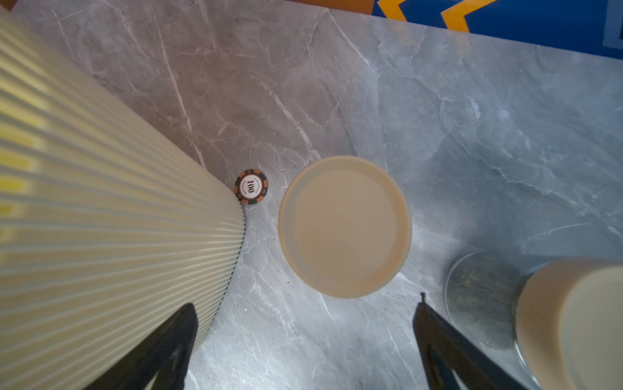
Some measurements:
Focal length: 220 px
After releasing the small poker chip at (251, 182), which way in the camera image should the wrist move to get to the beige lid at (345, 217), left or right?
right
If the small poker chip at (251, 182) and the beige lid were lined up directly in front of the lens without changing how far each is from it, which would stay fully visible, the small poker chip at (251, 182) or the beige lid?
the beige lid
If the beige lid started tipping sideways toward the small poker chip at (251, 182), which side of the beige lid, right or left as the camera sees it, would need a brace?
left
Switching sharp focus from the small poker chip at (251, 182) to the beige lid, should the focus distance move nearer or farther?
nearer
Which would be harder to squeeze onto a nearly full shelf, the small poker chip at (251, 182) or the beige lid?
the beige lid
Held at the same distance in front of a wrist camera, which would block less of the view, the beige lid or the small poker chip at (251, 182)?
the small poker chip
